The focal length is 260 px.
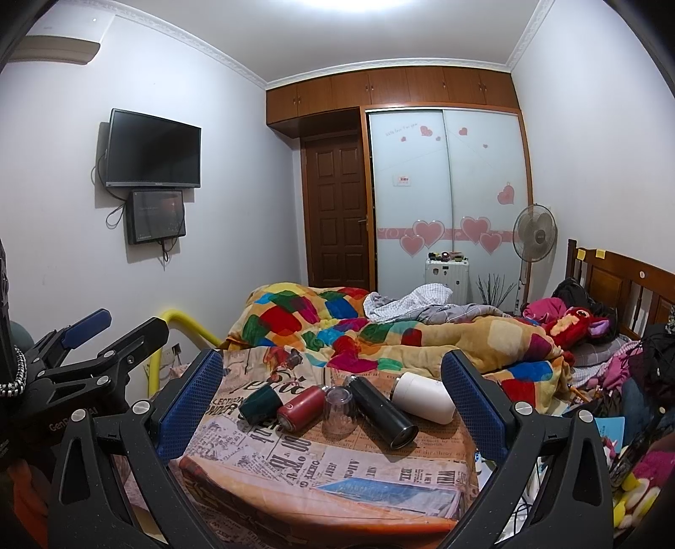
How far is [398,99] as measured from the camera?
1904 mm

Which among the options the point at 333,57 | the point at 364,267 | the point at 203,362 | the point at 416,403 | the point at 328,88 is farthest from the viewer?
the point at 364,267

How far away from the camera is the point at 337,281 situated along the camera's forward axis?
3191 millimetres

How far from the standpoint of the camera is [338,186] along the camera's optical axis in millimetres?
2921

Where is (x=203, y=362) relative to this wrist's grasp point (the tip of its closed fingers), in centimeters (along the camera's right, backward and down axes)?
(-5.3, 3.3, -0.2)

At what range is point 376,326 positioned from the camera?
3.547 ft

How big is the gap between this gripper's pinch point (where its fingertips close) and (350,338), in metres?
0.880

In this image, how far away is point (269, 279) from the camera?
259.7 cm

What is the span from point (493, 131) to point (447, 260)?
1301 mm

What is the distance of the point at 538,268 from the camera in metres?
1.710

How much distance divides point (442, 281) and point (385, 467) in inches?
68.28

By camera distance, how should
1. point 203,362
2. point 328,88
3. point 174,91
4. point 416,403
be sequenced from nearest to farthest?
point 203,362
point 416,403
point 174,91
point 328,88

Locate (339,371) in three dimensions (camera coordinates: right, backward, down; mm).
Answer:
(33, -791, 290)

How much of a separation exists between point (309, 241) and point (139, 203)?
2.259 metres

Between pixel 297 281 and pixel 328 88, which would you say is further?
pixel 297 281

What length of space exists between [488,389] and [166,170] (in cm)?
167.5

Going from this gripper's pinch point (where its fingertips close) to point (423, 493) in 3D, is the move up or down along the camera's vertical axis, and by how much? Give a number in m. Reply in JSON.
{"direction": "down", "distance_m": 0.306}

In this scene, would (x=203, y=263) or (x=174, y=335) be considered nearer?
(x=174, y=335)

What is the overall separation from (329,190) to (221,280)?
1.721 m

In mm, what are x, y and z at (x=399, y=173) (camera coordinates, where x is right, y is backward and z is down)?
(626, -2124, -934)

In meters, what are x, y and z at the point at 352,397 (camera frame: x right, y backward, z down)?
(0.045, -0.463, 0.226)

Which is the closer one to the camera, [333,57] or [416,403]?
[416,403]

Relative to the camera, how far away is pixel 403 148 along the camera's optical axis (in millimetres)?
2051

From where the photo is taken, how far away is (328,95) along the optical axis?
2092mm

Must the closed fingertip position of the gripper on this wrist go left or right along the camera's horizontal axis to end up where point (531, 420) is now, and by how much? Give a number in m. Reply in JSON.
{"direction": "right", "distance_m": 0.065}

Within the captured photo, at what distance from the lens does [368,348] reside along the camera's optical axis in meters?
0.937

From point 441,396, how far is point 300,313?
78.0 cm
